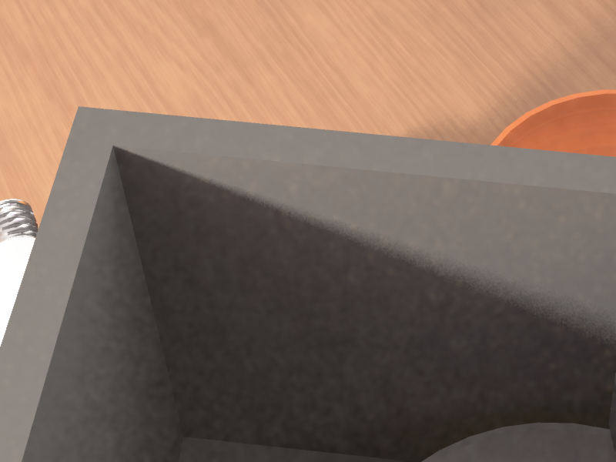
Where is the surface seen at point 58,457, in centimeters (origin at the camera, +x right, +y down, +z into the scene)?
(-6.4, 5.8, 23.8)

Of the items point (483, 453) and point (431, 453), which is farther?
point (431, 453)

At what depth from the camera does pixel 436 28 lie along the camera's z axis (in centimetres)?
60.3

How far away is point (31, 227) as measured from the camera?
1.538 feet

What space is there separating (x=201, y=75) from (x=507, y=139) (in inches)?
7.71

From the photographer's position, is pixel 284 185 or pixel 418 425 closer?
pixel 284 185

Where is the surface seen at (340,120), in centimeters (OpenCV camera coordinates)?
(2.0, -6.6, 55.7)

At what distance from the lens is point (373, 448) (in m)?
0.428

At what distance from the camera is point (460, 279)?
30.0 cm

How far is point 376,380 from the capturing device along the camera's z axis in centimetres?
36.8

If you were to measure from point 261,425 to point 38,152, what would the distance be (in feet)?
0.737

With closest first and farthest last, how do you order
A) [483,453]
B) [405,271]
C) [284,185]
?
1. [284,185]
2. [405,271]
3. [483,453]

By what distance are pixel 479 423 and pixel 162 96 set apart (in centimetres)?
28.7

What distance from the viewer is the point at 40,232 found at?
0.244 m

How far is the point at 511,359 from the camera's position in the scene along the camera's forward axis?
34.2 centimetres

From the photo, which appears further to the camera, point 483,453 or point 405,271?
point 483,453

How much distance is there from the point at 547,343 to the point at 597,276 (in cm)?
4.7

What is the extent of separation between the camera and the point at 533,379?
0.353 metres

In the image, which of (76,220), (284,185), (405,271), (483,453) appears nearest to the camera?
(76,220)

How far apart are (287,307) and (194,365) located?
0.219 feet

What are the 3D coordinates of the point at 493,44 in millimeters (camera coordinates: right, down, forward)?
(119, -120, 596)

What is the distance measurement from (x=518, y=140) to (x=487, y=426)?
17.7 cm

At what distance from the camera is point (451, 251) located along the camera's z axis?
0.287m
